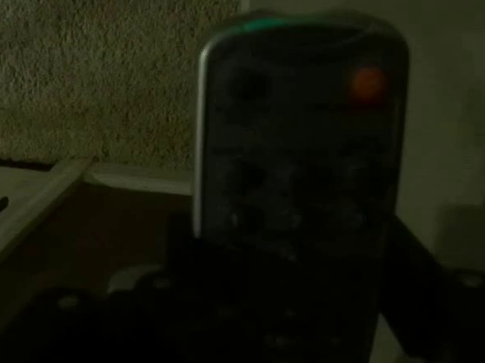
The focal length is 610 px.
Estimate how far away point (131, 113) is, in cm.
98.6
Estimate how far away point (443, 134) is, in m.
0.20
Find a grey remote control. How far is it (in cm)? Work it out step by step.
Position in the image: (300, 118)
Edges: (294, 260), (306, 16)
Size in pixels = √((306 - 294)² + (260 - 16)²) = 244 px
Real size ≈ 5.5 cm
Distance from the camera = focal length × real size / size in pixels = 610 × 5.5 / 244 = 13.8 cm
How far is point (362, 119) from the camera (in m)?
0.13
